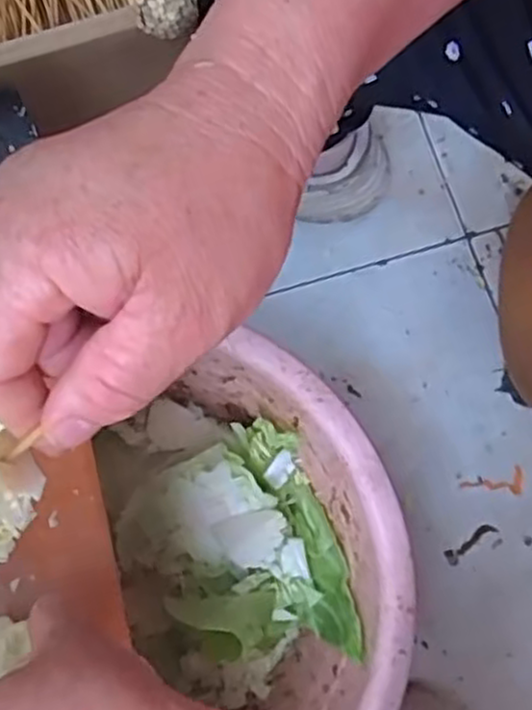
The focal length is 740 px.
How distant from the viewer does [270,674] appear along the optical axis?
616 mm

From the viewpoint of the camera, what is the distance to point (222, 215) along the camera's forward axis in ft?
0.62

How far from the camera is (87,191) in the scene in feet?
0.59

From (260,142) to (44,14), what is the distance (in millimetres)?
477

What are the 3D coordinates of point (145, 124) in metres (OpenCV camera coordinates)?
(-0.032, -0.061, 0.191)

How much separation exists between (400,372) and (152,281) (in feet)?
1.82

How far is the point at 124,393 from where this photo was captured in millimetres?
199

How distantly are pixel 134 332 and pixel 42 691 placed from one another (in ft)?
0.53

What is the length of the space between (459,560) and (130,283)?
1.917 feet

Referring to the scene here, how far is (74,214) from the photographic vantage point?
178mm

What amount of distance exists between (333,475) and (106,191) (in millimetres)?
410

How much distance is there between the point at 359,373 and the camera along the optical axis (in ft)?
2.34

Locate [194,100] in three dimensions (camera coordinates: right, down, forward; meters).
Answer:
(-0.019, -0.067, 0.194)

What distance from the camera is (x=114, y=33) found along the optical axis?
50.8 centimetres

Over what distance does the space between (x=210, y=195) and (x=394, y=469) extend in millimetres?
552

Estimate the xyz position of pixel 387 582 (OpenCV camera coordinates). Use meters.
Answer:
(0.077, 0.151, 0.523)

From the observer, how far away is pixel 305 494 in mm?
591

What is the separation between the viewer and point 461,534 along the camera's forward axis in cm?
70.2
